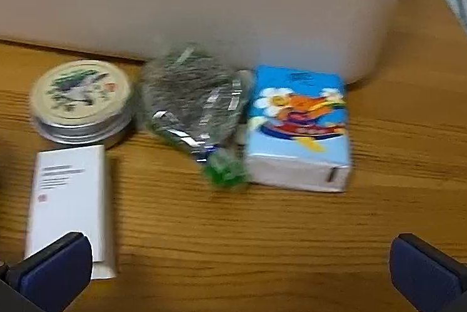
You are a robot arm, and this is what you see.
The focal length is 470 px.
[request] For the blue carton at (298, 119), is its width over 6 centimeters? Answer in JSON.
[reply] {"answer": false}
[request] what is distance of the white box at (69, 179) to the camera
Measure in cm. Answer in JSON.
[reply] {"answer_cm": 19.5}
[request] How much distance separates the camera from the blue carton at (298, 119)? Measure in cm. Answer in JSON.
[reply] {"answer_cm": 22.4}
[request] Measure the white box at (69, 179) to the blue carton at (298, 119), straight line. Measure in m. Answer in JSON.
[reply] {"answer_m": 0.110}
